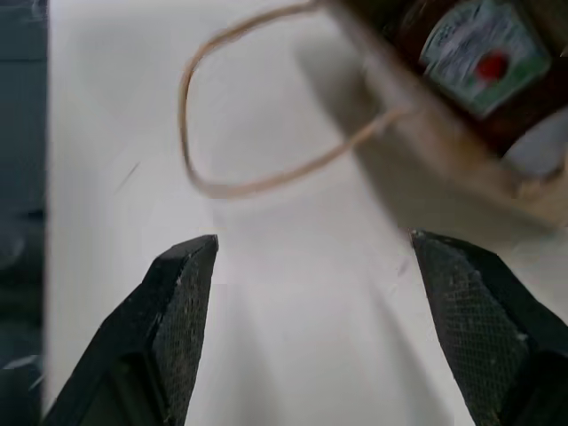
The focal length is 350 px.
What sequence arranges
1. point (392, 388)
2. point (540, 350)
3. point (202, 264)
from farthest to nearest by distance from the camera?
point (392, 388), point (202, 264), point (540, 350)

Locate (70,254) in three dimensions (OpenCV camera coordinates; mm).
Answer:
(-105, 21, 174)

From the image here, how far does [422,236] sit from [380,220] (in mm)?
94

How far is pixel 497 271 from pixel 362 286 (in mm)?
102

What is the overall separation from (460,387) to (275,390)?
0.086 m

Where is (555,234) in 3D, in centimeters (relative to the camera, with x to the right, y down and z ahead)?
(14.7, 1.2, 18.5)

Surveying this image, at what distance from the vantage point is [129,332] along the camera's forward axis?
2.37 inches

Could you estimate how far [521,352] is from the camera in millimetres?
58

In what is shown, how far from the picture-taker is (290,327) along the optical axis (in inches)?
6.22

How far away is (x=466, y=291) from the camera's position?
0.241 feet

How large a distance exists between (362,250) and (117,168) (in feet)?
0.469

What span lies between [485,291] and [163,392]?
0.207 feet

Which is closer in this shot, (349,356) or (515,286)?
(515,286)

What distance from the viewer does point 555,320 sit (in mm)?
61

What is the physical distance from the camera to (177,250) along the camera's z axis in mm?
83

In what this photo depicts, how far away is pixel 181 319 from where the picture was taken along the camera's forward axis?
0.234 ft

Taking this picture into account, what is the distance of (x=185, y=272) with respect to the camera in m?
0.074

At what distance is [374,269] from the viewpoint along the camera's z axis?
0.176 meters

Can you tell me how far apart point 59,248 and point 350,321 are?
0.488 ft

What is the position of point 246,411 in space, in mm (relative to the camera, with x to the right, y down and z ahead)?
(-13, 79, 138)

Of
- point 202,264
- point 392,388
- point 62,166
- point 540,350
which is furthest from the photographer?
point 62,166

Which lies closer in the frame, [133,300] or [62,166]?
[133,300]

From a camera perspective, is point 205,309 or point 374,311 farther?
point 374,311
